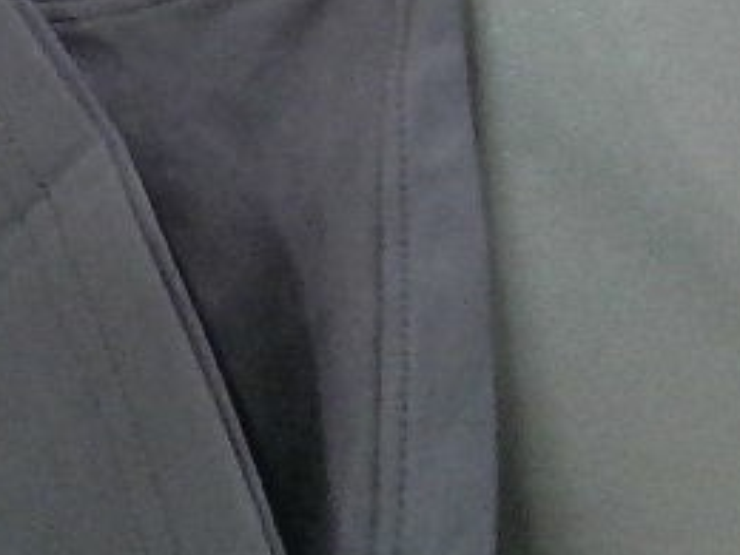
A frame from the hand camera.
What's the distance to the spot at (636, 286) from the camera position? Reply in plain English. 22.1 cm or so.
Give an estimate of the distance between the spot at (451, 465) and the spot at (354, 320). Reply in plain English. Estimated: 2.9 cm.
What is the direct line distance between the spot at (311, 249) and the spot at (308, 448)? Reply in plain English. 3.5 cm
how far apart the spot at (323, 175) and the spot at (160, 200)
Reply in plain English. The distance is about 2.9 cm.
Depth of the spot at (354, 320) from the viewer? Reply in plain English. 21.3 cm or so.
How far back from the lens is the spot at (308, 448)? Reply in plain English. I'd estimate 21.0 cm.
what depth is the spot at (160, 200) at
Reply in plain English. Maybe 23.0 cm.
